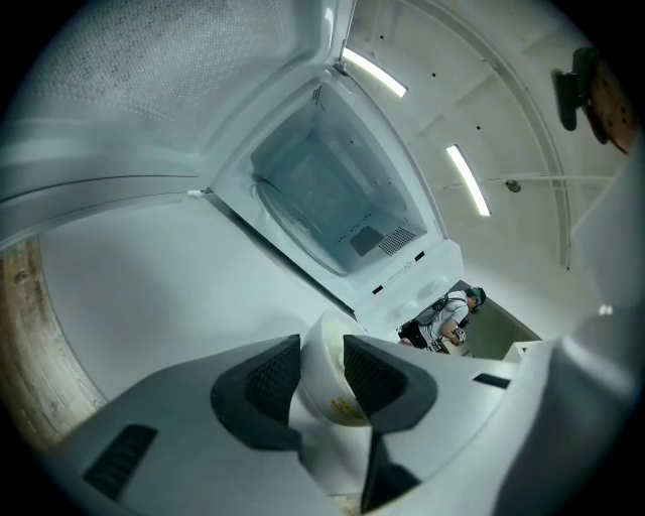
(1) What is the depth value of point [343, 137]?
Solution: 26.3 cm
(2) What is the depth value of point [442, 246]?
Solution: 23.9 cm
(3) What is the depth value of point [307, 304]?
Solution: 22.4 cm
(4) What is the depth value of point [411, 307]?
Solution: 26.2 cm
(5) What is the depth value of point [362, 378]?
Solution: 8.2 cm
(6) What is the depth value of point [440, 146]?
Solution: 224.5 cm
